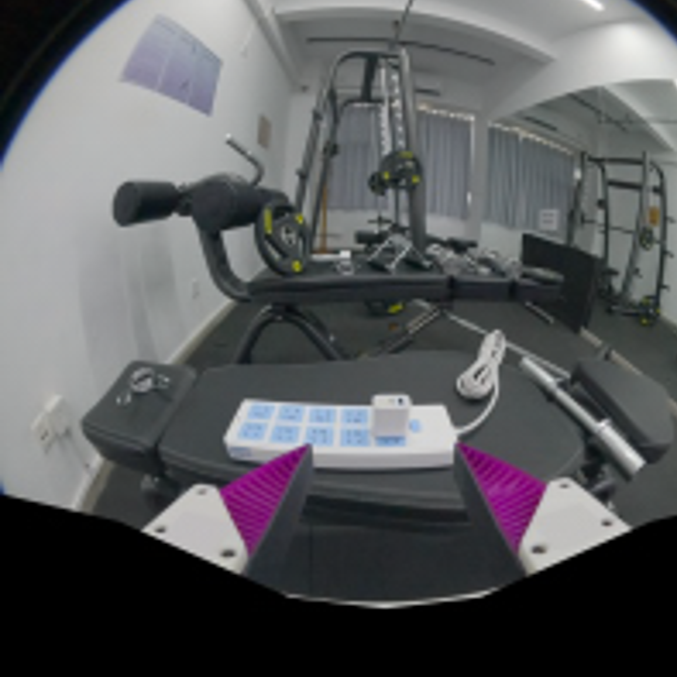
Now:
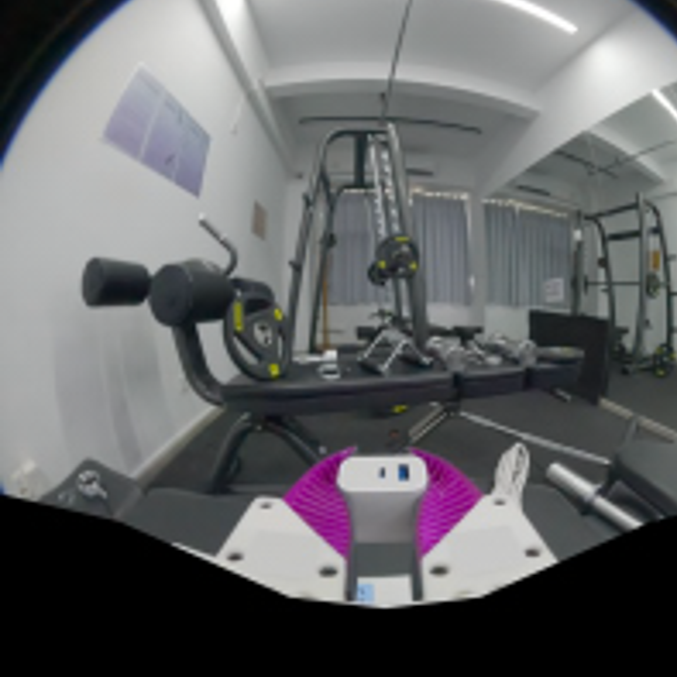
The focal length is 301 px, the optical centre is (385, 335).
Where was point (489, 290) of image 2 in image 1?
[486, 208]
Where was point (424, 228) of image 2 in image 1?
[427, 143]
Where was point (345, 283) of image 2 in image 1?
[344, 190]
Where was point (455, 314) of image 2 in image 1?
[451, 226]
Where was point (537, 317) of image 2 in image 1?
[530, 241]
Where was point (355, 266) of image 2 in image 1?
[356, 174]
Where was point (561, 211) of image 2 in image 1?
[567, 147]
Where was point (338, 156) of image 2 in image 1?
[345, 72]
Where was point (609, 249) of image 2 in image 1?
[610, 193]
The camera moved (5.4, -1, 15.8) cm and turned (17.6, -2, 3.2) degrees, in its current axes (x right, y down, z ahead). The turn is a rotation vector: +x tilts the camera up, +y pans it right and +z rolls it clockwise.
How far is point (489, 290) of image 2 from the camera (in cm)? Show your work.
Same point in image 1: (486, 208)
Lens distortion: too large to triangulate
Estimated depth ≈ 453.4 cm
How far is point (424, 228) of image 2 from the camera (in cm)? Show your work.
Same point in image 1: (427, 143)
Lens distortion: too large to triangulate
Estimated depth ≈ 438.9 cm
